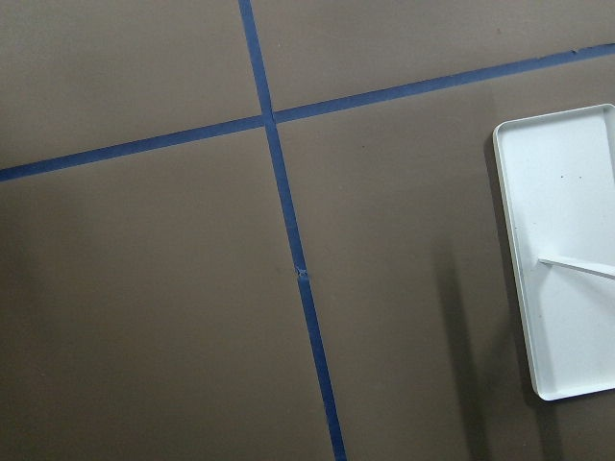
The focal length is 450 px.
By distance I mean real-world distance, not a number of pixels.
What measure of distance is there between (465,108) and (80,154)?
0.330m

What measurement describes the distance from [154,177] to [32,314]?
16.0cm

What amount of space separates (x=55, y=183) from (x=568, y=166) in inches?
17.29

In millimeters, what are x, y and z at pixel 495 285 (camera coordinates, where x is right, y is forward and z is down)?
(163, 388, 46)

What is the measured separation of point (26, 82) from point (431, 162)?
351mm

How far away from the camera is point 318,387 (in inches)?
15.40

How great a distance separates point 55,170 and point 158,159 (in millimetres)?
88

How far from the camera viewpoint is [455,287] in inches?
15.27

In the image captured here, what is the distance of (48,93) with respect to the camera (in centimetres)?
37.8

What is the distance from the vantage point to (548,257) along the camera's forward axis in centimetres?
37.9

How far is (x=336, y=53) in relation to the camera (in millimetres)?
378

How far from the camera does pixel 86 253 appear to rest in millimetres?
384

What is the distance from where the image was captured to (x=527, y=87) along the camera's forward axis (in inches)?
14.97

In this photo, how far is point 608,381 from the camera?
0.391 meters

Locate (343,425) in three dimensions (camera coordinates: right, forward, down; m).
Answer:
(0.031, 0.393, 0.170)

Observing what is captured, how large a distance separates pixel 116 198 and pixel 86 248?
0.050m

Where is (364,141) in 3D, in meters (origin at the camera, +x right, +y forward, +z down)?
(0.048, 0.382, -0.078)

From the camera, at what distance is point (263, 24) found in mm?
376
